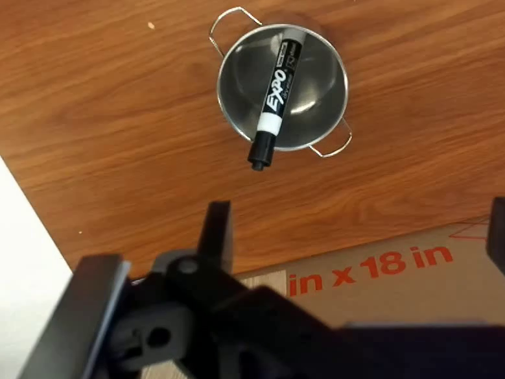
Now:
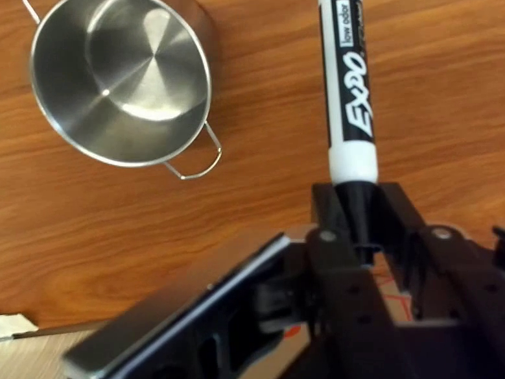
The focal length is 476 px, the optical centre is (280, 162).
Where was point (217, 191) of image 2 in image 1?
[331, 166]
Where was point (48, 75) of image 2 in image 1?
[224, 90]
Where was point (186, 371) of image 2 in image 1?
on the gripper
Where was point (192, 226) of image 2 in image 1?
[312, 195]
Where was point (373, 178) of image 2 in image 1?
moved
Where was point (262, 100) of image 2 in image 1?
[368, 93]
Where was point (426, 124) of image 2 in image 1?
[498, 101]
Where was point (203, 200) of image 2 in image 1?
[320, 174]
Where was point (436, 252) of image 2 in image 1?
on the gripper
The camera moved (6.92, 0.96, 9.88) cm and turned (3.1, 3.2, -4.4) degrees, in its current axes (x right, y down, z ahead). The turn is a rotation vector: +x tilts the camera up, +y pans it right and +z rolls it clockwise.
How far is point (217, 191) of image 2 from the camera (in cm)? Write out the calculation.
Match in image 1: (331, 166)
Lens distortion: small
Corrected for the turn = (331, 166) rotated by (-3.1, -3.2, 4.4) degrees = (303, 195)
Parallax in x = 303 - 217 = 86 px
Pixels from centre = 303 - 280 = 23 px
Depth = (focal length * move right - pixels from centre * move ahead) / parallax = (476 * 6.92 - 23 * 9.88) / 86 = (3293.92 - 227.24) / 86 = 3066.68 / 86 = 35.7 cm
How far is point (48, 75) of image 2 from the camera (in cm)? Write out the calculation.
Match in image 1: (224, 90)
Lens distortion: small
Corrected for the turn = (224, 90) rotated by (-3.1, -3.2, 4.4) degrees = (202, 111)
Parallax in x = 202 - 48 = 154 px
Pixels from centre = 202 - 280 = -78 px
Depth = (focal length * move right - pixels from centre * move ahead) / parallax = (476 * 6.92 - (-78) * 9.88) / 154 = (3293.92 - (-770.64)) / 154 = 4064.56 / 154 = 26.4 cm
